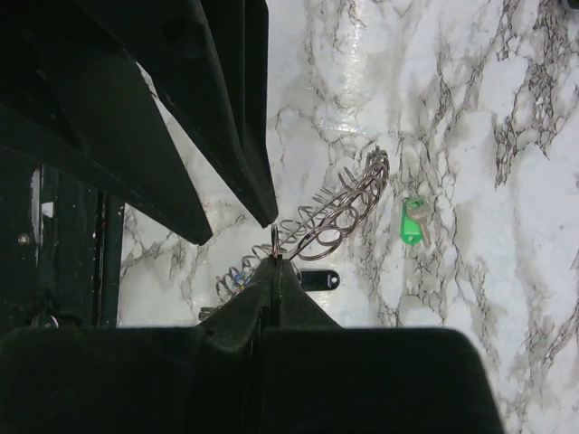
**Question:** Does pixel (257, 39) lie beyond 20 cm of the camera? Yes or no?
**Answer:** no

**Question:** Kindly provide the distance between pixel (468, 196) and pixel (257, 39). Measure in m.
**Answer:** Approximately 0.308 m.

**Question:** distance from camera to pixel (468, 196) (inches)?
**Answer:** I'd estimate 14.2 in.

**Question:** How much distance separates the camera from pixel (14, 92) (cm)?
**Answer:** The depth is 7.7 cm.

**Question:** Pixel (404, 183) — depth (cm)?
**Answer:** Pixel (404, 183) sits about 36.0 cm away.

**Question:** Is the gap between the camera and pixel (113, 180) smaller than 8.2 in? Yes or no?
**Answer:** yes

